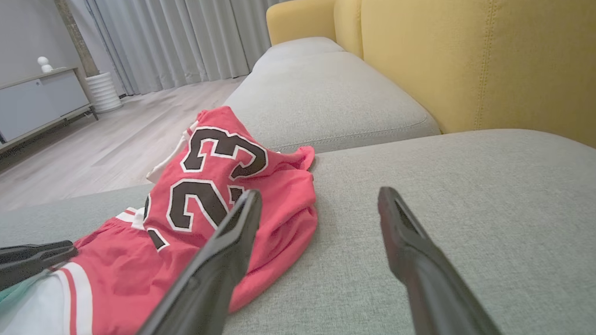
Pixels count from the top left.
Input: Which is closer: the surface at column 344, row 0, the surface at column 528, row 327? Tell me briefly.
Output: That would be the surface at column 528, row 327.
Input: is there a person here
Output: no
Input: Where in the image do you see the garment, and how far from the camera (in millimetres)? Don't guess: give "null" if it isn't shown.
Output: column 198, row 216, 214 mm
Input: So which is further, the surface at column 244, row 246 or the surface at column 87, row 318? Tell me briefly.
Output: the surface at column 87, row 318
